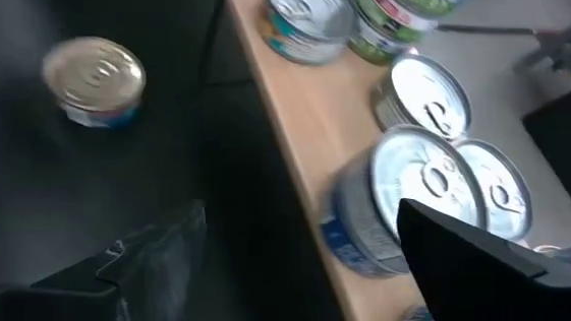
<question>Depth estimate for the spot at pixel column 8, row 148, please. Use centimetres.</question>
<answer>I'd estimate 30.4 cm.</answer>
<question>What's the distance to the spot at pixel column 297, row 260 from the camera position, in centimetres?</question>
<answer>Somewhere near 36.9 cm.</answer>
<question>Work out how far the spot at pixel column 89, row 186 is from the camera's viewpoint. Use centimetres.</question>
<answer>Somewhere near 31.8 cm.</answer>
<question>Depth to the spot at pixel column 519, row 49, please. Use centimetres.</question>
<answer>261.6 cm or so.</answer>
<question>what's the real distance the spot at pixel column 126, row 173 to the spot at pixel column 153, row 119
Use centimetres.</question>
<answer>Around 7.1 cm.</answer>
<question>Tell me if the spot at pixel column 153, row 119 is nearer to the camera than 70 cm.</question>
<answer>yes</answer>
